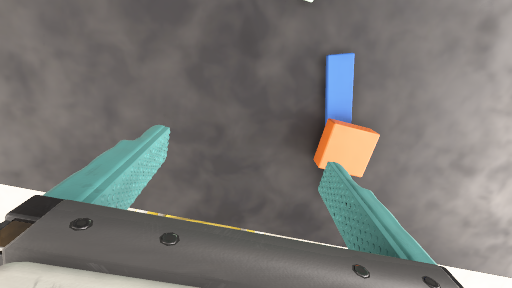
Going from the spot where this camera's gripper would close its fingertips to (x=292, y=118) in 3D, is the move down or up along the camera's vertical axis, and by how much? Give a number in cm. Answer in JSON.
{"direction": "up", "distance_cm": 4.2}

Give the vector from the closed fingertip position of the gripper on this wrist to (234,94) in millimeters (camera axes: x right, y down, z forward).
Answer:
(-19, -68, 116)

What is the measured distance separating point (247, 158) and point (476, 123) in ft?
0.943

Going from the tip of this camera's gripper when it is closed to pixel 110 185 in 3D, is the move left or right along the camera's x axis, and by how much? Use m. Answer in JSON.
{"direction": "left", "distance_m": 0.049}

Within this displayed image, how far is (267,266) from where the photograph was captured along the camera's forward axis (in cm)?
6.4

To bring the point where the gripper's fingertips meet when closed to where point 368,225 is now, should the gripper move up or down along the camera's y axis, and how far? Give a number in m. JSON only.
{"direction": "down", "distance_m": 0.026}

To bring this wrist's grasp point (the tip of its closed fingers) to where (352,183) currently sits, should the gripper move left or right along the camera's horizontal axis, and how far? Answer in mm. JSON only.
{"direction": "right", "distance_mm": 63}

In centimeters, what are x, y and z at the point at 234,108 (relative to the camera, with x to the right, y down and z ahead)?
(-2.5, -4.1, 30.7)

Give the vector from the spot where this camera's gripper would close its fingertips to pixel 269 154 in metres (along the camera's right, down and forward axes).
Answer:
(0.023, 0.002, 0.143)

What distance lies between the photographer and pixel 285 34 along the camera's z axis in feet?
0.927

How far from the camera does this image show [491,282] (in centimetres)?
159.0

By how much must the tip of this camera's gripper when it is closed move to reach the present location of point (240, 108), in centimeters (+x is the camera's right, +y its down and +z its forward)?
(-1.2, -5.3, 12.2)

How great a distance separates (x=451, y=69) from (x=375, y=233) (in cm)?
28.3

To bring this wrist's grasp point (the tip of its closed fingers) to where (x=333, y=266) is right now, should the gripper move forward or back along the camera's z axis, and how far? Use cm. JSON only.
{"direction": "back", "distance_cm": 11.6}

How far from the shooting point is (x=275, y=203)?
353 mm

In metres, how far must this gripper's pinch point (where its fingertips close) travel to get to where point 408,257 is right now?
0.111

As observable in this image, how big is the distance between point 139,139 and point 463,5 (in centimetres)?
34.7

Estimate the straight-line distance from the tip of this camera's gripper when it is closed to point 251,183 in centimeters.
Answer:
16.1

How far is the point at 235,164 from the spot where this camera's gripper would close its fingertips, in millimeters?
148

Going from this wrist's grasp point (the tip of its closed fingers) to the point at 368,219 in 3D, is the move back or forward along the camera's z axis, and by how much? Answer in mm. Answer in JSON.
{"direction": "back", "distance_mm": 62}
